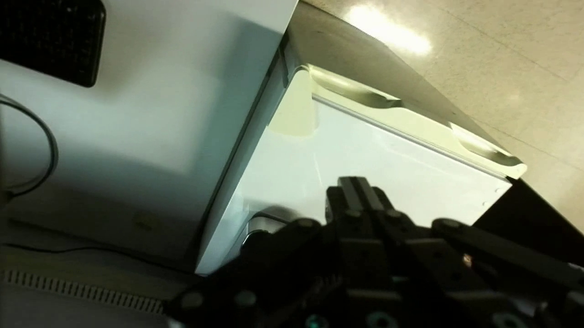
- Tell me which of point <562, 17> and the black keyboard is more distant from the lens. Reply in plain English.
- Point <562, 17> is the farther one.
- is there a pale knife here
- No
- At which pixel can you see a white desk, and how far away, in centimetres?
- <150, 104>, 70 cm
